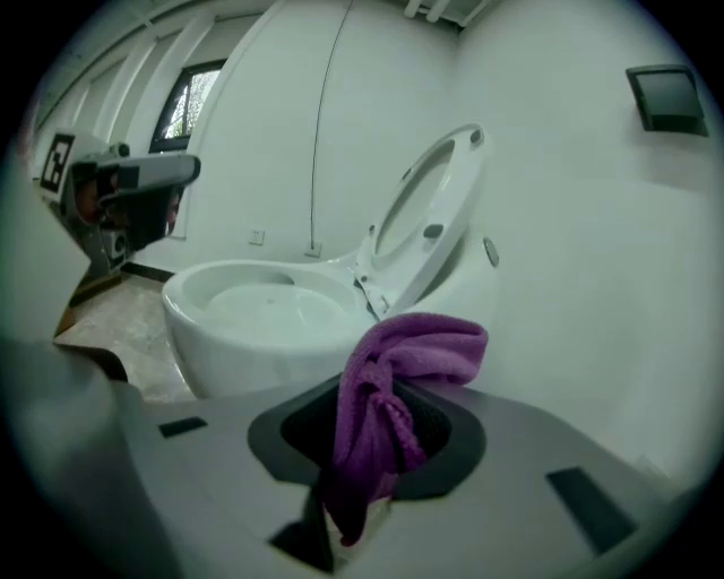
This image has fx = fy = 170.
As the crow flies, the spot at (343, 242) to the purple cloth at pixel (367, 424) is 955 millimeters.
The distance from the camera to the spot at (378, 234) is 445 millimeters.
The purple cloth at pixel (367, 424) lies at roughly 77 millimeters from the camera.
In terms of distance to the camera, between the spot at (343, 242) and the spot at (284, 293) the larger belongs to the spot at (343, 242).
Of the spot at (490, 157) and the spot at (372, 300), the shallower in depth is the spot at (490, 157).
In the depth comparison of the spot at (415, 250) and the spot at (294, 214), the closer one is the spot at (415, 250).
